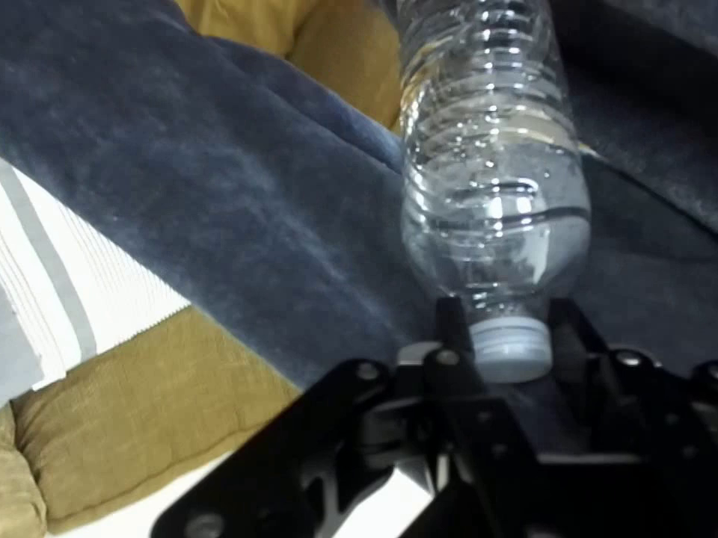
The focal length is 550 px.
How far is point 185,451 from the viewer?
0.935m

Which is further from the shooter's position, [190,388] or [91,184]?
[190,388]

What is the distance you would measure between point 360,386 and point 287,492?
0.100 ft

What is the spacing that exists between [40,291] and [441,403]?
0.802m

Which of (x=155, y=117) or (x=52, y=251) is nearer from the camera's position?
(x=155, y=117)

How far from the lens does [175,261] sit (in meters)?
0.192

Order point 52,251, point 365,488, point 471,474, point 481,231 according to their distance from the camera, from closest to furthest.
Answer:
point 471,474 → point 365,488 → point 481,231 → point 52,251

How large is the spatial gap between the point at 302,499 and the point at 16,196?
832 mm

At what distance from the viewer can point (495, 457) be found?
0.279 ft

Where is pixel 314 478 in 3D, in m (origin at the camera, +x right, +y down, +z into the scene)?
(-0.008, 0.036, 0.096)

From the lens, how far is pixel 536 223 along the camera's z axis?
0.153m

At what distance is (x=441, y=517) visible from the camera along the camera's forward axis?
8.2 cm

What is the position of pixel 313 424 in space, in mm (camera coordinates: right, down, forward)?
(-8, 29, 102)

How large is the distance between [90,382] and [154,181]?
2.445 ft

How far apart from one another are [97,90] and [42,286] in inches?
25.69

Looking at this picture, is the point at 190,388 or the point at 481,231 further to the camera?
the point at 190,388

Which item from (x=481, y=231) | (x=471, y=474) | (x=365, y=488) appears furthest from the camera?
(x=481, y=231)

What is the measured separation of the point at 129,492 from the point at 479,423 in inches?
36.77

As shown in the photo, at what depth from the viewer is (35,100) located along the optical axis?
0.706 feet

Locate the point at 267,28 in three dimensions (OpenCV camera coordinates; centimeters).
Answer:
(-15.3, -40.9, 94.6)

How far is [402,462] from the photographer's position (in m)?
0.124

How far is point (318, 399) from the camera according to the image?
110 millimetres

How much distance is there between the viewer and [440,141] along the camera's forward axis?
167mm
